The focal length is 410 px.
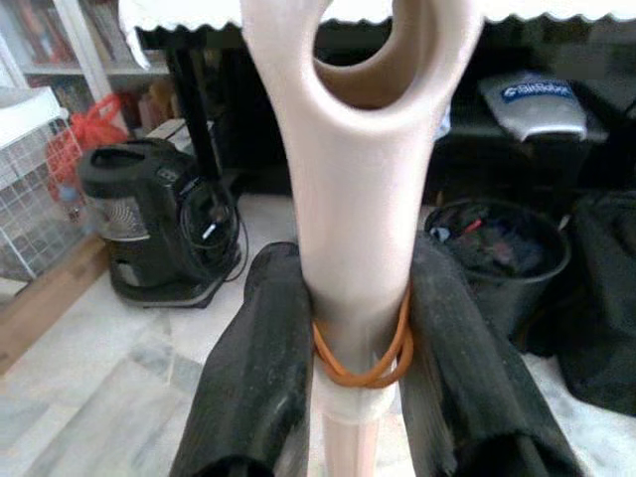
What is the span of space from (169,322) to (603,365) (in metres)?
0.979

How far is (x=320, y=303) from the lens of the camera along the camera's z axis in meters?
0.076

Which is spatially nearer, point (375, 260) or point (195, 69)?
point (375, 260)

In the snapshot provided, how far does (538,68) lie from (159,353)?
110.5 cm

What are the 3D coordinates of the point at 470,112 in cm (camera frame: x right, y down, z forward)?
(32.8, -27.4, 89.6)

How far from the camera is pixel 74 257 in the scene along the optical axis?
45.45 inches

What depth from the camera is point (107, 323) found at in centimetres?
106.6

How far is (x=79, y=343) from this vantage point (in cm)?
101.7

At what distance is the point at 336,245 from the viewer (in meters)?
0.067

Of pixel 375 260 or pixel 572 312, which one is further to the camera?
pixel 572 312

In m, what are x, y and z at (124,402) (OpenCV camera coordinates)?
(-0.432, 0.364, 0.889)

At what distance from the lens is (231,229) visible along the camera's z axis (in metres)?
1.075

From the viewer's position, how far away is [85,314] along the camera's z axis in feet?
3.587

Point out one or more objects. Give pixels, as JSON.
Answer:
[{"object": "orange band", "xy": [372, 380]}]

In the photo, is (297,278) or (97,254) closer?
(297,278)

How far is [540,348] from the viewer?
3.021 feet

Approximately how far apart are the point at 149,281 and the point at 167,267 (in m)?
0.071

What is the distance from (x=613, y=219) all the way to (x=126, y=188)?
107.8 centimetres
